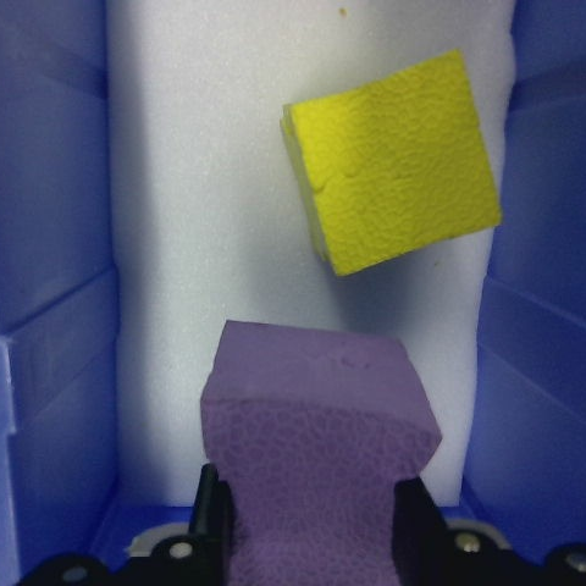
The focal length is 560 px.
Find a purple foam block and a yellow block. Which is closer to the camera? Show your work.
Purple foam block: pixel (315, 457), depth ≈ 13.5 cm
Yellow block: pixel (393, 158), depth ≈ 18.7 cm
Depths: 13.5 < 18.7
Closer to the camera: purple foam block
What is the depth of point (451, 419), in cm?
27.2
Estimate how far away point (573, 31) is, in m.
0.195
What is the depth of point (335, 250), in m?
0.194
